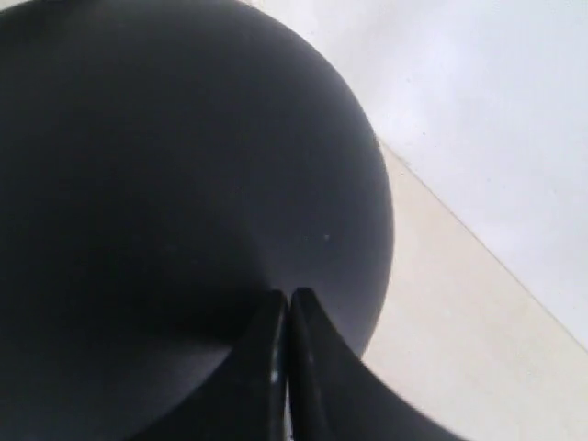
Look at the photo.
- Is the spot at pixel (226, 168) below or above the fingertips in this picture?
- Above.
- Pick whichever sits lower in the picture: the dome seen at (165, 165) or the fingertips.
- The fingertips.
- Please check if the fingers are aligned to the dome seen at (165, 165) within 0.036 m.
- No.
